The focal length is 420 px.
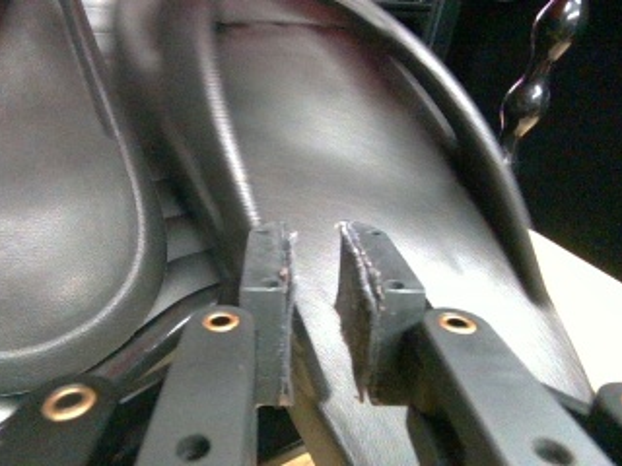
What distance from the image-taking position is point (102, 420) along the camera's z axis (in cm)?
5.1

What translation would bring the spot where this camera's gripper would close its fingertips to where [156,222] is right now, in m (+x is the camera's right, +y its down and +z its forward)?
(-0.051, -0.011, 0.024)

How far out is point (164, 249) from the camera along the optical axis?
13.9 cm

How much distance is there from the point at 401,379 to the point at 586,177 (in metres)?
1.190

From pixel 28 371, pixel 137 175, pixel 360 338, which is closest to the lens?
pixel 360 338

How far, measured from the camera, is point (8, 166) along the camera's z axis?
0.425 ft

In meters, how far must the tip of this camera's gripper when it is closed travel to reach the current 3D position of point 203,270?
0.058

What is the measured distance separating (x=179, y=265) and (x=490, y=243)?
0.126 m

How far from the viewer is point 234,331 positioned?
0.219 ft

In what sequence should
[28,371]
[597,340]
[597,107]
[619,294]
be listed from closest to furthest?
1. [28,371]
2. [597,340]
3. [619,294]
4. [597,107]

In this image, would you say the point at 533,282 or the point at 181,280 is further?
the point at 533,282

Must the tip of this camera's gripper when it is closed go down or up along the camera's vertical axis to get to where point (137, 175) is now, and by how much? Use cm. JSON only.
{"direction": "up", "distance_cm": 2.7}

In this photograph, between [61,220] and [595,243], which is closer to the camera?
[61,220]

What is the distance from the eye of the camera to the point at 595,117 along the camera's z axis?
1027mm

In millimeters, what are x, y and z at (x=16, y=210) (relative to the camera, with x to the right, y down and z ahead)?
(-93, -7, 125)

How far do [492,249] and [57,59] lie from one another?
7.27 inches

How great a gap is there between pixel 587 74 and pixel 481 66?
40.7 cm

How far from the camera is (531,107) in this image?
17.2 cm

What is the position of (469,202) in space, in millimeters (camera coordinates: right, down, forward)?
(68, -13, 188)

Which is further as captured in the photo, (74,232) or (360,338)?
(74,232)

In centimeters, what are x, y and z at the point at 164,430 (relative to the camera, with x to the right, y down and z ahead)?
(-1.8, 2.4, 4.9)

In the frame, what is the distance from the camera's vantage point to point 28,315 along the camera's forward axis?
0.113m

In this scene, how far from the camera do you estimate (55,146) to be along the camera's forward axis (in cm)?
13.7

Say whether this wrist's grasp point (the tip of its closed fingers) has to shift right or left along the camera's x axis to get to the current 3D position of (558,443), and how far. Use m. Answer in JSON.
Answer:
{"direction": "right", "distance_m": 0.029}

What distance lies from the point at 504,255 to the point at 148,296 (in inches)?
5.50

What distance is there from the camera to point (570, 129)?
1.074m

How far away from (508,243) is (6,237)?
18.4 cm
